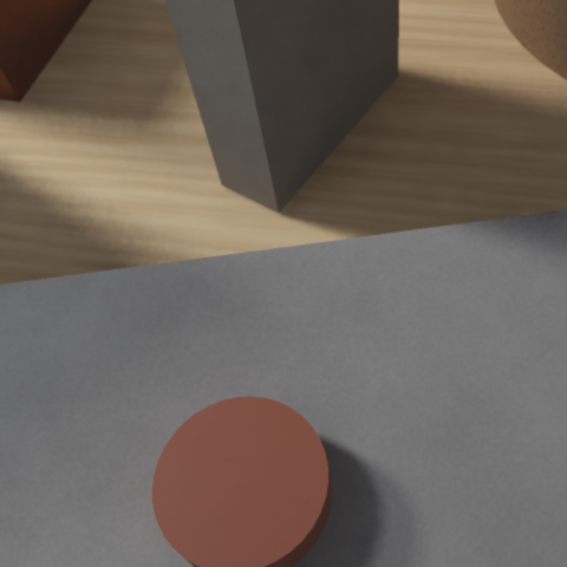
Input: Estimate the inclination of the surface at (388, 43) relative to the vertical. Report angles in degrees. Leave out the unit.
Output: 0
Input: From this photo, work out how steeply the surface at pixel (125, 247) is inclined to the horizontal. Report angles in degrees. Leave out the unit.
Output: 0
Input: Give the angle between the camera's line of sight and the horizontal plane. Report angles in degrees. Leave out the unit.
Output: 56
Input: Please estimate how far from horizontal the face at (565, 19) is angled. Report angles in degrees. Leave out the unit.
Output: 80
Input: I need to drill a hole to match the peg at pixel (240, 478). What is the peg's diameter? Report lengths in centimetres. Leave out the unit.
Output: 3
